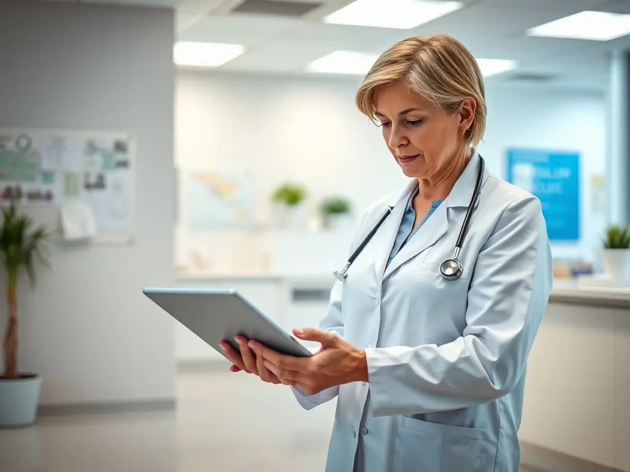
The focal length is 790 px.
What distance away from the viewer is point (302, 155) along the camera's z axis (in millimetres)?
8695

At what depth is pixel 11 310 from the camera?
5508 millimetres

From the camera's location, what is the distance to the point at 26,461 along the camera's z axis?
445 centimetres

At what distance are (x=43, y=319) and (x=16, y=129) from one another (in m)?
1.42

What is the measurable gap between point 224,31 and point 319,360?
5.50m

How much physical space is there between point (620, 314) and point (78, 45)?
167 inches

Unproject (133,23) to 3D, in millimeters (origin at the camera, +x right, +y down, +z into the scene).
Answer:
(-1379, -1617, 5973)

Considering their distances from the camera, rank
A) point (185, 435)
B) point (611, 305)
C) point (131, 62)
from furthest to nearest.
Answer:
point (131, 62), point (185, 435), point (611, 305)

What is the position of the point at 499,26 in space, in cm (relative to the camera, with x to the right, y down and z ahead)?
(150, -170, 640)

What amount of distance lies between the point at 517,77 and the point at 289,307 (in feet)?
11.9

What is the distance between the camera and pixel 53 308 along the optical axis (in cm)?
582

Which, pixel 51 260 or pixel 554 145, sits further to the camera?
pixel 554 145

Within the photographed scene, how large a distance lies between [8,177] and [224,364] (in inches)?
118

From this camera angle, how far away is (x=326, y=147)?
879cm

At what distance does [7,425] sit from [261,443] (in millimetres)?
1808

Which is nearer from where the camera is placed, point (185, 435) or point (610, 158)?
point (185, 435)

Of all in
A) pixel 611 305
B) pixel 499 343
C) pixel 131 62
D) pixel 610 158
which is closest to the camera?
pixel 499 343

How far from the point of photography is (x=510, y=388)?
59.0 inches

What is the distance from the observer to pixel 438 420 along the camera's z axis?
1.62 metres

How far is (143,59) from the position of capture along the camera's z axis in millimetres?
6008

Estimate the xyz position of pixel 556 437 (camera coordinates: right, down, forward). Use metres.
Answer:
(1.33, 1.11, 4.32)

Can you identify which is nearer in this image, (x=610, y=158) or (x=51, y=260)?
(x=51, y=260)

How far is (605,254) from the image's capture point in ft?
13.8
